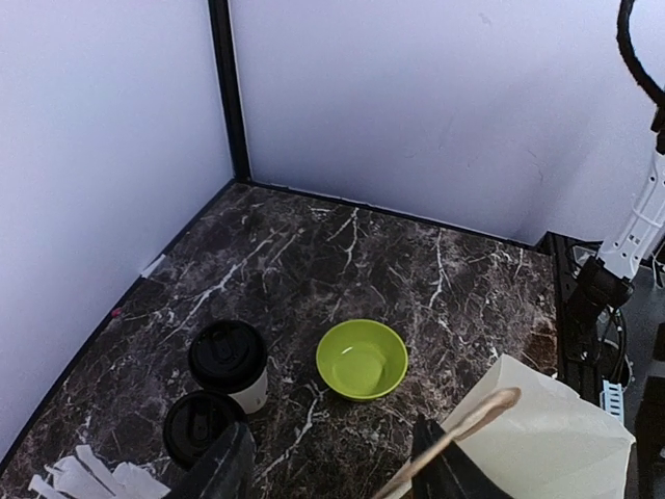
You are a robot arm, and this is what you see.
> What's the grasp width for the green bowl?
[A] 176 mm
[B] 115 mm
[B] 115 mm
> Out of the counter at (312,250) and the green bowl, which one is the farther away?
[A] the green bowl
[B] the counter
[B] the counter
> Camera distance of the tabletop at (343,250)?
[A] 364 mm
[B] 634 mm
[C] 209 mm
[D] 1102 mm
[B] 634 mm
